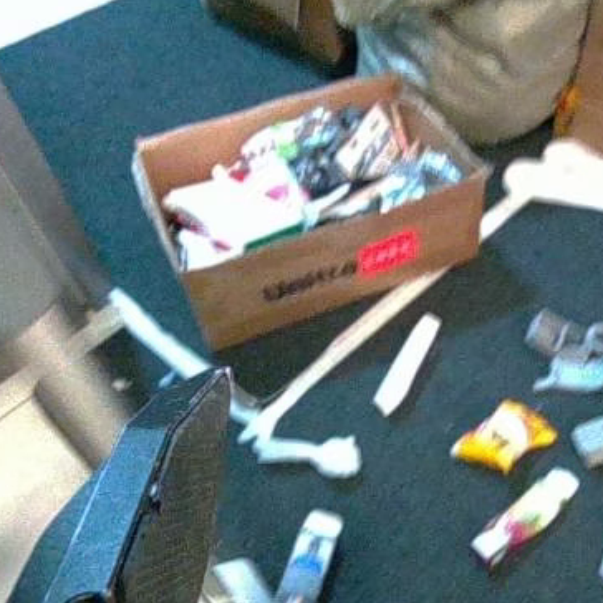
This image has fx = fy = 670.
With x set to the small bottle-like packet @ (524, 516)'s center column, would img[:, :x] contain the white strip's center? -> Yes
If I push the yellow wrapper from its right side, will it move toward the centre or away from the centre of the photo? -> Toward the centre
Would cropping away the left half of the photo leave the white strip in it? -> Yes
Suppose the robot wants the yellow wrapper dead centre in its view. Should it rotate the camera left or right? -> Right
